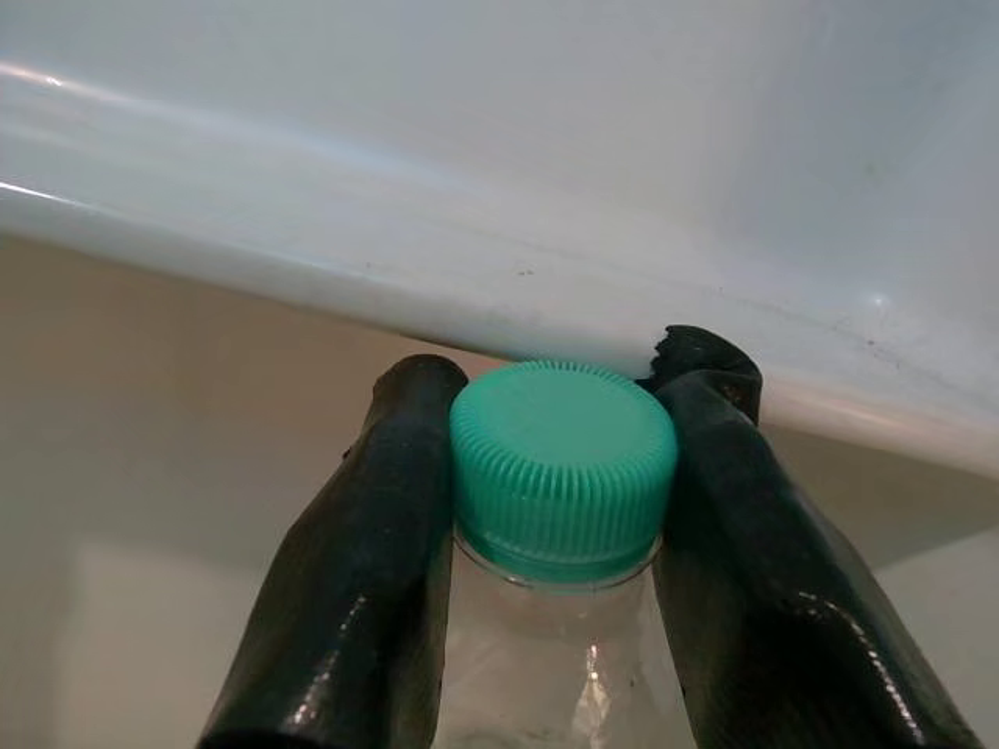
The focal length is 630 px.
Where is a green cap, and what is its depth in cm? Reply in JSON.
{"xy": [564, 445], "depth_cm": 7.7}
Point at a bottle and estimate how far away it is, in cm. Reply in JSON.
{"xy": [522, 576], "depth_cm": 7.6}
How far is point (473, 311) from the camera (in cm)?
9.3
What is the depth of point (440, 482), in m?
0.071
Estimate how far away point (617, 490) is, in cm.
7.1
